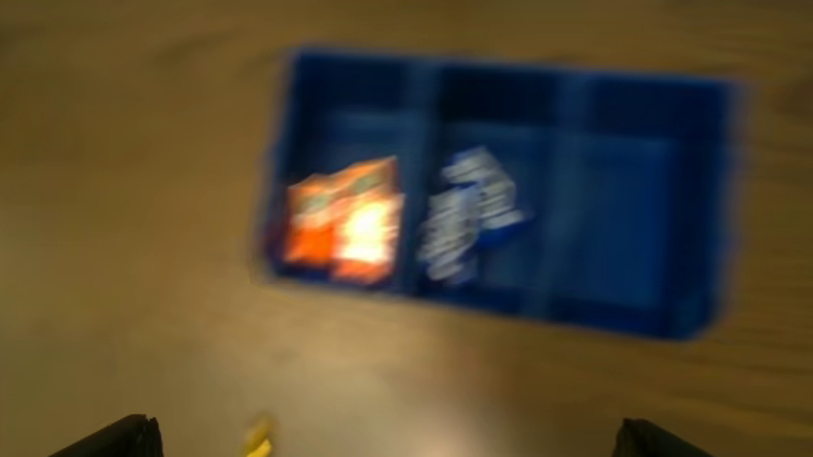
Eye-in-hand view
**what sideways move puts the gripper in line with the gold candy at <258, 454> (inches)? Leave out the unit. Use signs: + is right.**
-4.3

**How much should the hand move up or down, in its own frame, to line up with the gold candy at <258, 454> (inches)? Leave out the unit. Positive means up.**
-9.3

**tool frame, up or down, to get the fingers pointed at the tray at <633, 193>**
down

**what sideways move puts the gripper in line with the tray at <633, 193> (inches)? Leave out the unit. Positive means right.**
7.1

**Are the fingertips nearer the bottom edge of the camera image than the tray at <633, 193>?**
yes

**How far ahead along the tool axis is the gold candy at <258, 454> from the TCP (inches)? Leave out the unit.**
7.6

